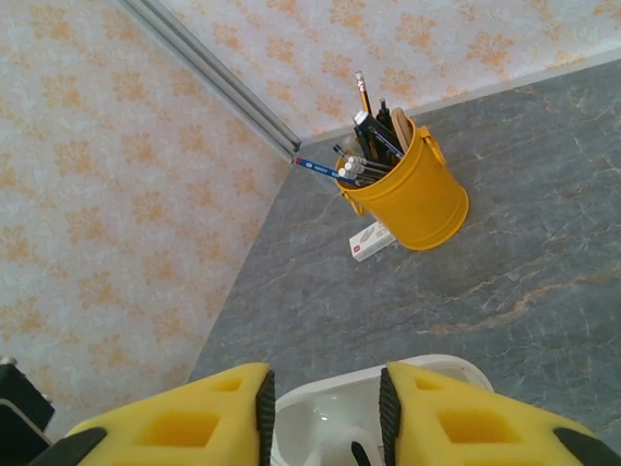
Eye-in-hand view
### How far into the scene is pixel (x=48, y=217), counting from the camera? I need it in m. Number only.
0.589

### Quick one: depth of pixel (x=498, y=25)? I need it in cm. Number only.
48.1

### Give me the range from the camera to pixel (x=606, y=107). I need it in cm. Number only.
39.8

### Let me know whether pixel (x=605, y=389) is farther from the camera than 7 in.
yep

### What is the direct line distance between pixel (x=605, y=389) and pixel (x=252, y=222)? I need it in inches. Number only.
24.5

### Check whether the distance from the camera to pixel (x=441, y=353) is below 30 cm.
nope

